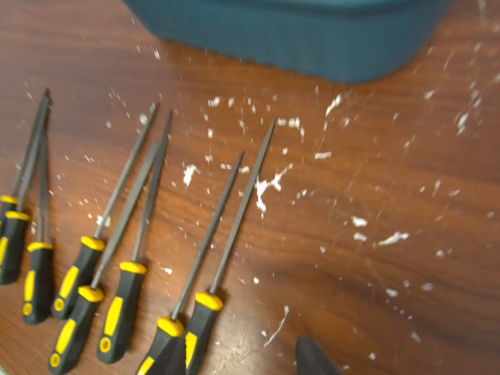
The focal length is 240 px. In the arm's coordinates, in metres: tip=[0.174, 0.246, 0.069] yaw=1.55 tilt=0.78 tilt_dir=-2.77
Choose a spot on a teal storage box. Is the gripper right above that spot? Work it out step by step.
Teal storage box: at (347, 40)
Spot straight below the gripper: (267, 330)
Error right in the image ≈ 0.053 m
Error up in the image ≈ 0.139 m
Image right, in the arm's axes = (cos(yaw), sin(yaw)) = (cos(1.55), sin(1.55)) = (0.021, 1.000)
Image up, in the arm's axes = (-sin(yaw), cos(yaw)) = (-1.000, 0.021)
Move = error right × image right + error up × image up = 0.053 × (0.021, 1.000) + 0.139 × (-1.000, 0.021) = (-0.138, 0.056) m
Target = tip + move = (0.174, 0.246) + (-0.138, 0.056) = (0.036, 0.302) m
Distance to move = √((-0.138)² + 0.056²) = 0.149 m
Lined up (within 0.02 m)? 0.149 ≥ 0.02, so no
